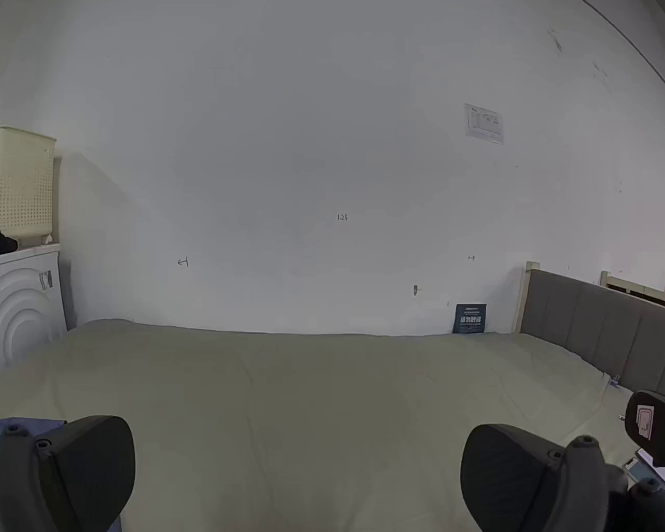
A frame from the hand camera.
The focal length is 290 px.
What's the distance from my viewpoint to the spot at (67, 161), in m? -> ~0.954 m
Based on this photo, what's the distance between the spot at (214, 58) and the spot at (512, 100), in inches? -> ~56.2 in
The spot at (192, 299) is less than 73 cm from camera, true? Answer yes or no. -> no
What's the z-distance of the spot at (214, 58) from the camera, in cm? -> ~99.6 cm
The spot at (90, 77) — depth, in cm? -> ~90.3 cm
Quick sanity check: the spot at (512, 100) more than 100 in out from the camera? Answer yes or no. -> no
